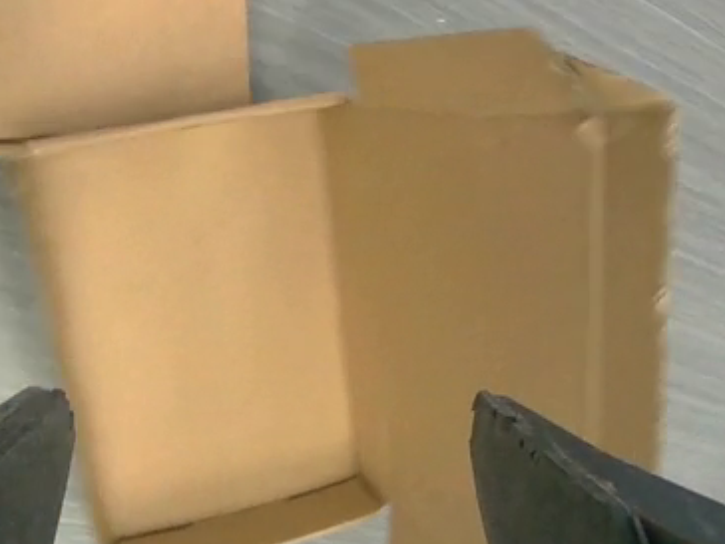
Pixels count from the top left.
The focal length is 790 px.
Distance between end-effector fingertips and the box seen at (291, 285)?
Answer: 23.8 cm
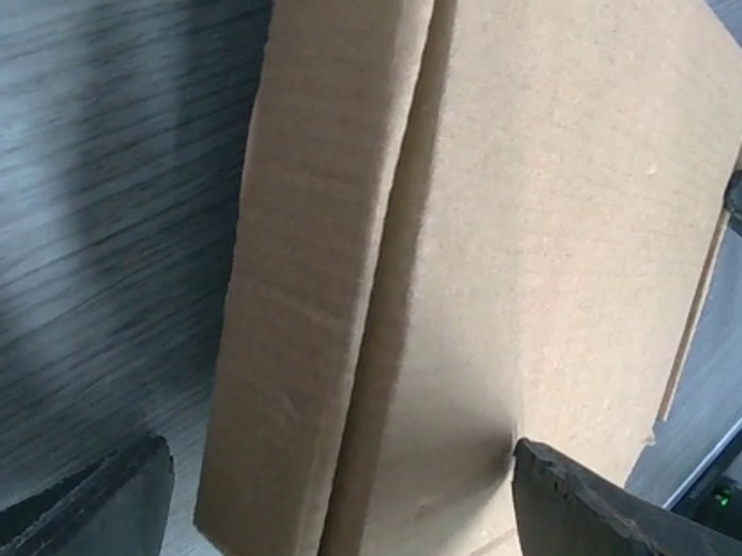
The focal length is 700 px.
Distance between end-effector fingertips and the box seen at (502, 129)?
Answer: 7.2 cm
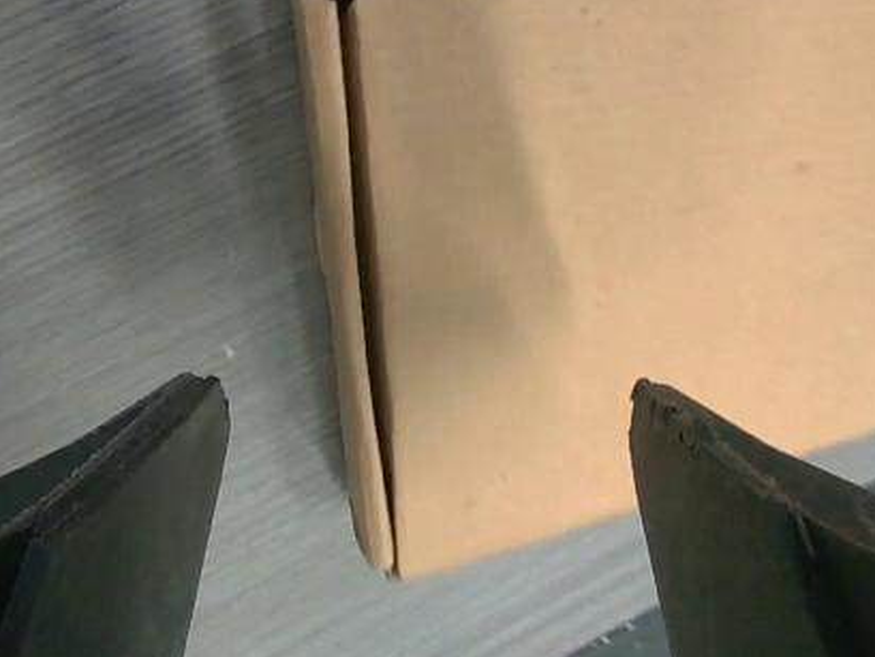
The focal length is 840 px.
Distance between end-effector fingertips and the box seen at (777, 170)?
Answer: 9.3 cm
